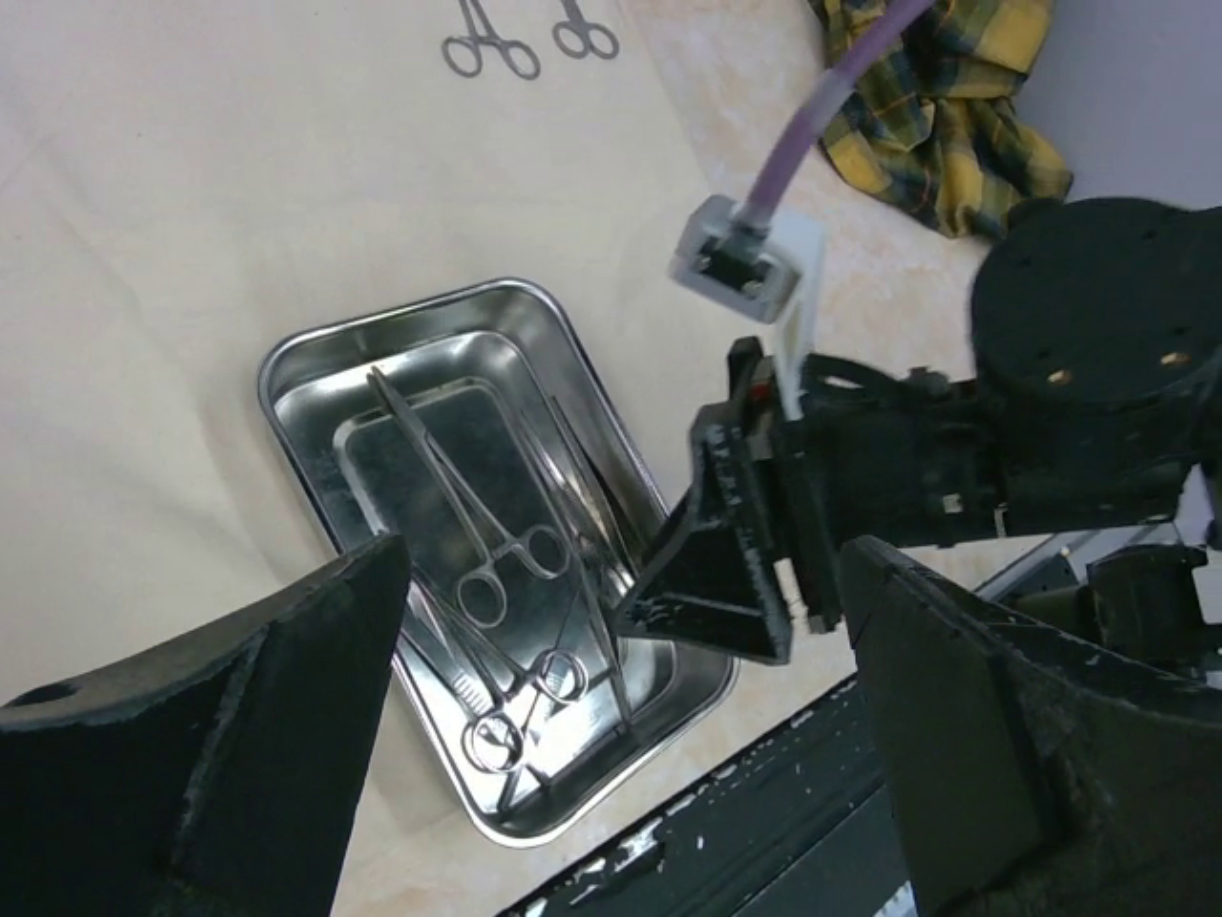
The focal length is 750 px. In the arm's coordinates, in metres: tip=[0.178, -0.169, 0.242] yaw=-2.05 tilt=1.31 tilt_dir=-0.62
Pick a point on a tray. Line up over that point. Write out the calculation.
Tray: at (485, 362)
Where the gripper would land: (390, 676)
Gap right in the picture ≈ 0.030 m
Gap up in the picture ≈ 0.169 m
Picture right, in the arm's axes = (cos(yaw), sin(yaw)) = (cos(-2.05), sin(-2.05)) = (-0.461, -0.887)
Picture up, in the arm's axes = (-sin(yaw), cos(yaw)) = (0.887, -0.461)
Move = gap right × picture right + gap up × picture up = 0.030 × (-0.461, -0.887) + 0.169 × (0.887, -0.461) = (0.136, -0.105) m
New position = tip + move = (0.178, -0.169) + (0.136, -0.105) = (0.314, -0.274) m
Distance to move = √(0.136² + (-0.105)²) = 0.172 m
Lined up to begin with (within 0.02 m)? 0.172 ≥ 0.02, so no
